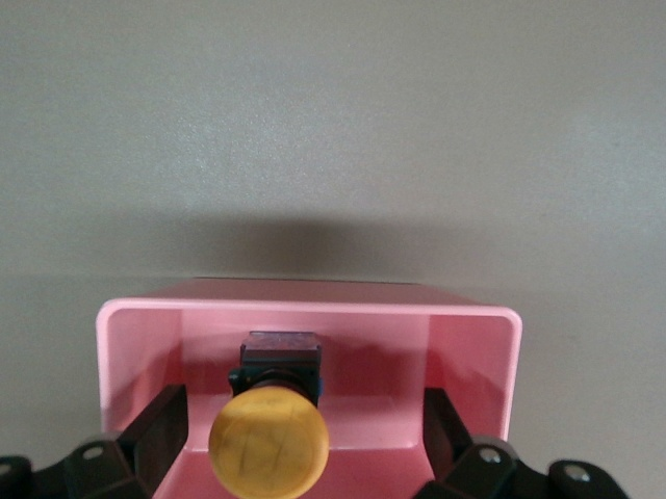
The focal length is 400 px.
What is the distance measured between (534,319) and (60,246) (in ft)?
0.817

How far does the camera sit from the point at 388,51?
19.7cm

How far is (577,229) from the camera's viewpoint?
222mm

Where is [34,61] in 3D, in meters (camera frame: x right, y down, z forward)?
(-0.135, -0.085, 0.179)

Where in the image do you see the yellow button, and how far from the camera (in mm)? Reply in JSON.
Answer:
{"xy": [269, 446], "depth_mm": 122}

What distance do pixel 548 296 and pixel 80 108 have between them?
10.15 inches

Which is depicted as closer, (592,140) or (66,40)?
(66,40)

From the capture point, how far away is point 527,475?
103 mm

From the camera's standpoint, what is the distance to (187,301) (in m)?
0.133

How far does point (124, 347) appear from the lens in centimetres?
13.5

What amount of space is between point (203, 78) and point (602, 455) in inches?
12.23

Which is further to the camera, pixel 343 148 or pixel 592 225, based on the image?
pixel 592 225

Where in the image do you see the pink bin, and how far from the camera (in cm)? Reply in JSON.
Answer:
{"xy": [147, 333], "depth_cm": 15.6}

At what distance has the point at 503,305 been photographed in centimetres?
22.2

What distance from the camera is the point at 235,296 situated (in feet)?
0.480

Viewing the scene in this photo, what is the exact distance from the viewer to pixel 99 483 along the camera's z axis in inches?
3.74

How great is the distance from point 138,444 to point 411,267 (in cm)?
14.6

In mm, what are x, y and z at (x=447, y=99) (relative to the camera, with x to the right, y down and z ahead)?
(57, -77, 204)
